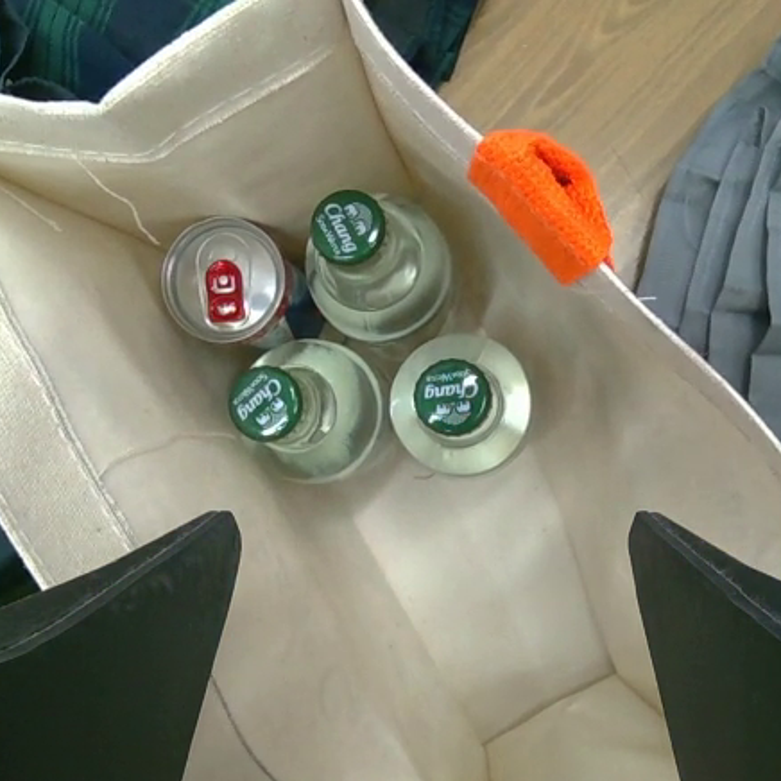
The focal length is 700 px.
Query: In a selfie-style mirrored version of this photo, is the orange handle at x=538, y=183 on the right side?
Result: no
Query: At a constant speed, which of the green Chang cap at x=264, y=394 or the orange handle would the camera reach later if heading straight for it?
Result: the green Chang cap
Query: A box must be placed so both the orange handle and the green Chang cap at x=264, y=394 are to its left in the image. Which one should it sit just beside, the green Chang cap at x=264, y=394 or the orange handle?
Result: the orange handle
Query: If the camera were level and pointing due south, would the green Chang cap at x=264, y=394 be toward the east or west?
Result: east
